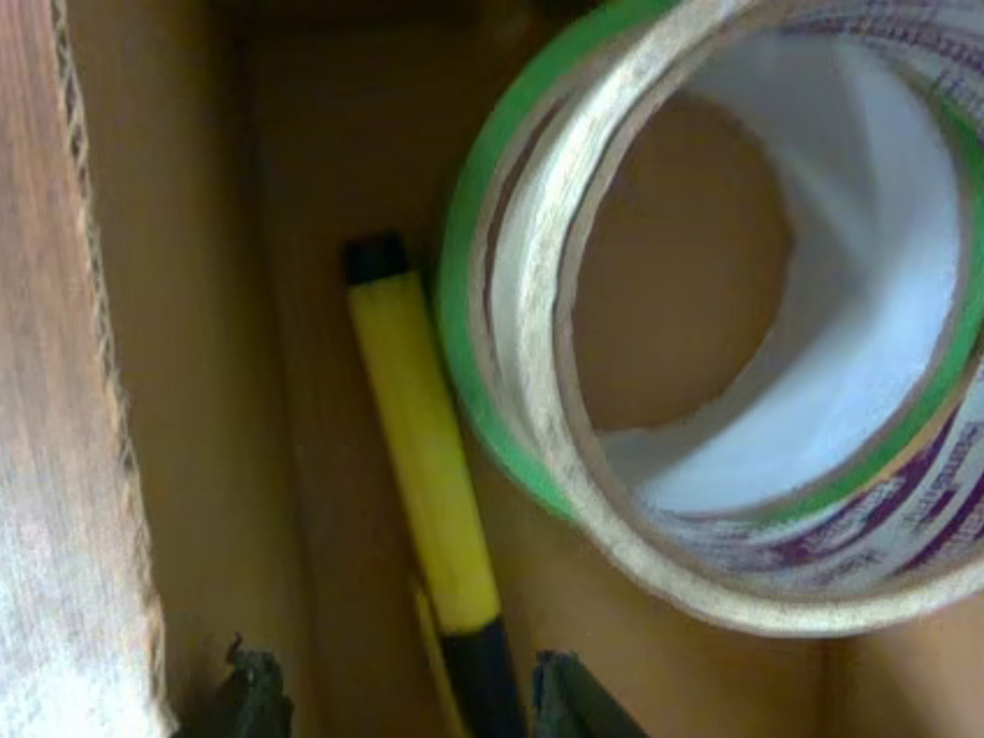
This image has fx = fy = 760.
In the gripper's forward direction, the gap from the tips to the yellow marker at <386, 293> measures 8 cm.
